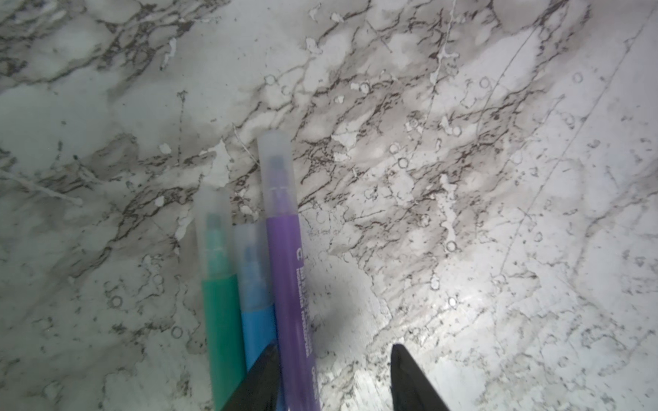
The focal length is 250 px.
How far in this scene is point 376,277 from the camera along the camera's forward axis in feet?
0.404

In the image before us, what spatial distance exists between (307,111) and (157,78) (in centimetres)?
7.3

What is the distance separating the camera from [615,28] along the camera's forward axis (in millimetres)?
138

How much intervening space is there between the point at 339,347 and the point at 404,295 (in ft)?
0.133

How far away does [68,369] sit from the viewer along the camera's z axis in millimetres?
113

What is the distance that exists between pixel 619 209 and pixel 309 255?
0.170 meters

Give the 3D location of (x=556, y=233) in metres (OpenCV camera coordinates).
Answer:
(0.122, 0.014, 0.130)

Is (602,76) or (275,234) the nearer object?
(275,234)

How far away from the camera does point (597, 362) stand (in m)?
0.128

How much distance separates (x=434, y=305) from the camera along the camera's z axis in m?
0.124

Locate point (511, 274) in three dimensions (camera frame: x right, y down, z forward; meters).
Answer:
(0.095, 0.034, 0.128)

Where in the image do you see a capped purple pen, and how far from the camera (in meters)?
(292, 296), 0.109 meters

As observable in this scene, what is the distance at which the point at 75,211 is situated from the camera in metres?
0.117

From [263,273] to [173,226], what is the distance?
0.049m

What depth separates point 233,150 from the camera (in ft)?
0.401

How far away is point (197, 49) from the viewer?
124 mm
